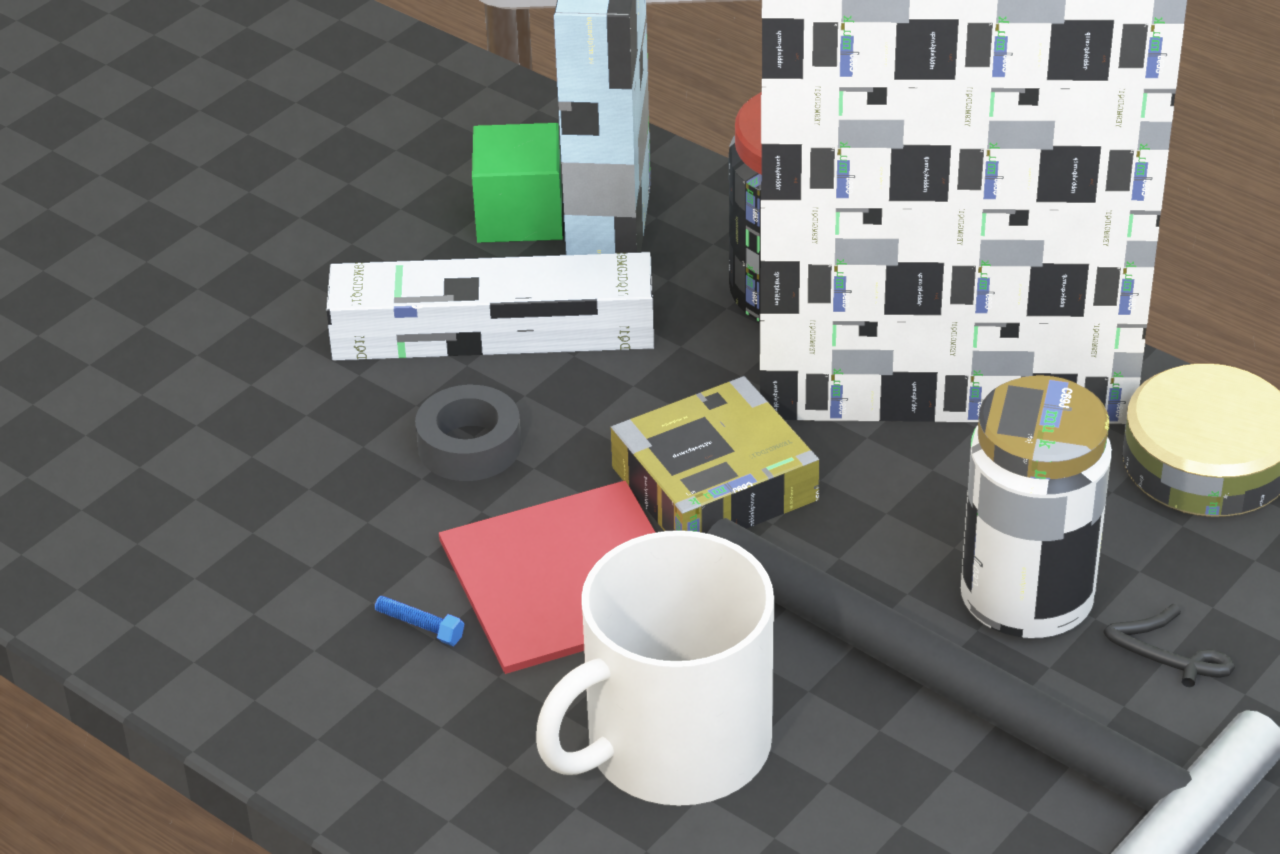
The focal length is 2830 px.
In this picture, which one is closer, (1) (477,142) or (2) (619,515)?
(2) (619,515)

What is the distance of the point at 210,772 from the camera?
1.300 meters

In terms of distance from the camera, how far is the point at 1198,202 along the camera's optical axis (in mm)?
3003

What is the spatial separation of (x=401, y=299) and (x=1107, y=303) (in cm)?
37.0

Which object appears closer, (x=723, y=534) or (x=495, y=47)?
(x=723, y=534)

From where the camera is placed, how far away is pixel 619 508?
1419mm

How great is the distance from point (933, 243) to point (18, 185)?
56.8 cm

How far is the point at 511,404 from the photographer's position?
1.460 metres

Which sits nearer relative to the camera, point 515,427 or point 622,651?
point 622,651

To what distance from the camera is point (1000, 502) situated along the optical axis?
129.5 centimetres

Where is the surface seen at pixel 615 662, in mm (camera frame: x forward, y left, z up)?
(1232, 11, -103)

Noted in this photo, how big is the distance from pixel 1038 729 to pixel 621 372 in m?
0.338

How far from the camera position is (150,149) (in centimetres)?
166.8

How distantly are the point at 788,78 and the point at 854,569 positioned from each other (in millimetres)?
244

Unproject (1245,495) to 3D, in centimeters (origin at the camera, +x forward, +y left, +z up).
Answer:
(139.9, -29.9, -3.4)

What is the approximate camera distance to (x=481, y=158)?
1572 millimetres

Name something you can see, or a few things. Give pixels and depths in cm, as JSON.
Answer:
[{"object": "box", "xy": [490, 306], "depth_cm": 149.7}]

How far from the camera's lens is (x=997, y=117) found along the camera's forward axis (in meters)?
1.341
